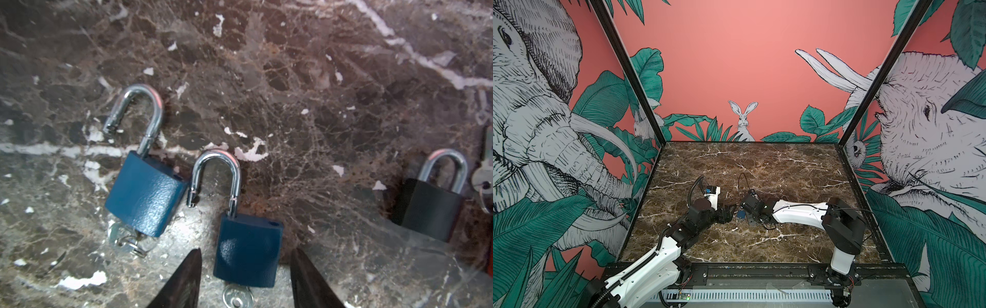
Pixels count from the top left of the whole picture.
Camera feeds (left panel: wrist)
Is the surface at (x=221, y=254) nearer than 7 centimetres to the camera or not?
No.
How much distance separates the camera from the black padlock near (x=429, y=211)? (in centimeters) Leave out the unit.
10.1
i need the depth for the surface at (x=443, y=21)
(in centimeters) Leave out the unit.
10.6
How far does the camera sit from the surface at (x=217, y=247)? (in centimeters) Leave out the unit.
10.1
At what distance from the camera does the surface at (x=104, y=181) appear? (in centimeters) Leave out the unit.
11.1
